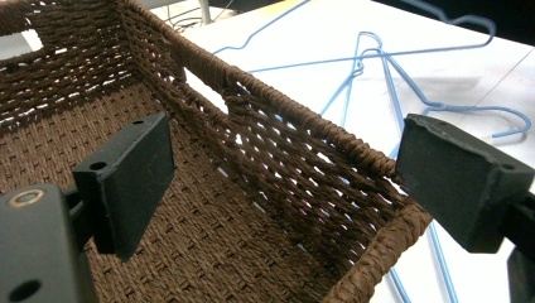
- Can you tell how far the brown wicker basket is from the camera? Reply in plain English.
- The distance from the camera to the brown wicker basket is 9.2 inches.
